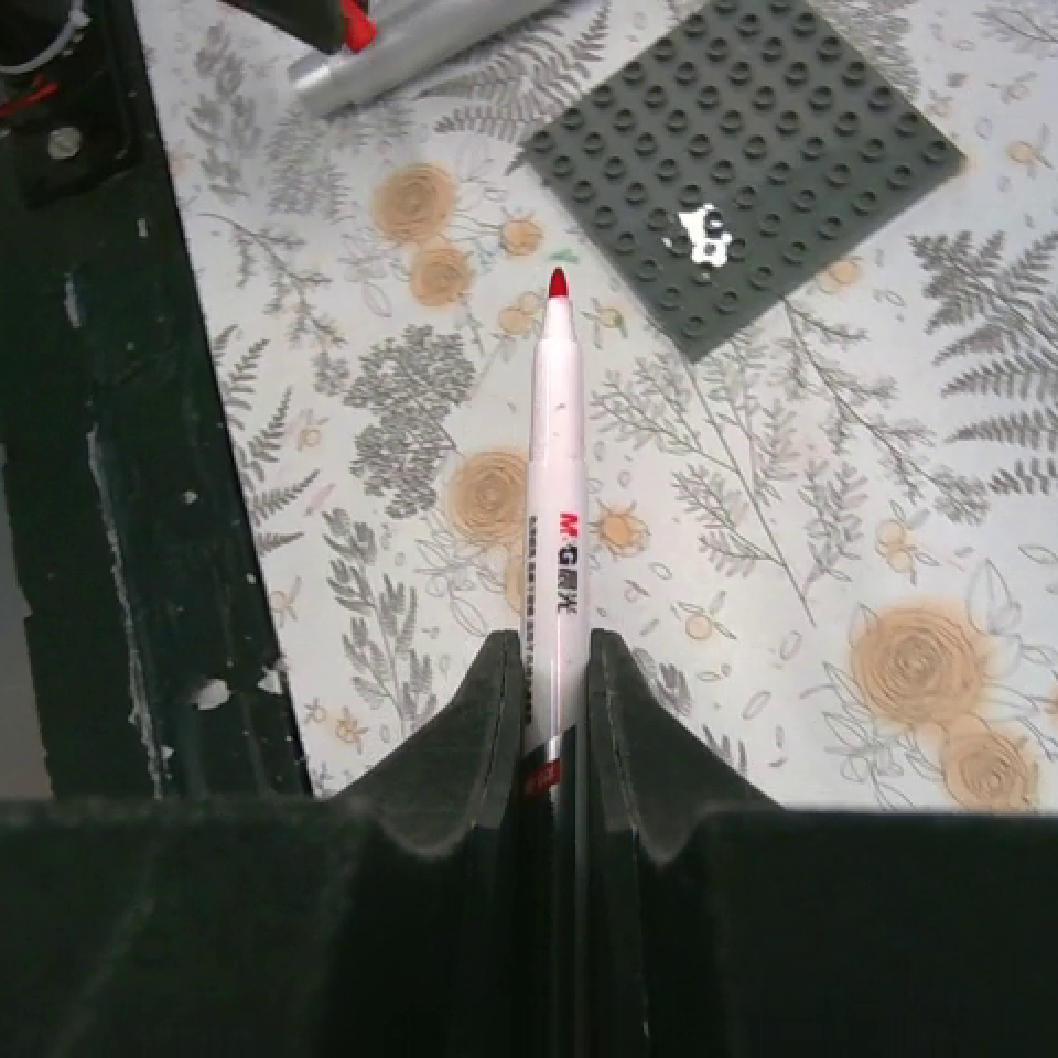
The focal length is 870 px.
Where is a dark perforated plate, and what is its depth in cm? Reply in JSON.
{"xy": [752, 133], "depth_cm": 34.9}
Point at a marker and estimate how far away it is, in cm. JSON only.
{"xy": [556, 483], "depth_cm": 13.0}
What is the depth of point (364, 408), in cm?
37.7
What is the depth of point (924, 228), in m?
0.332
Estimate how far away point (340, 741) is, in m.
0.349
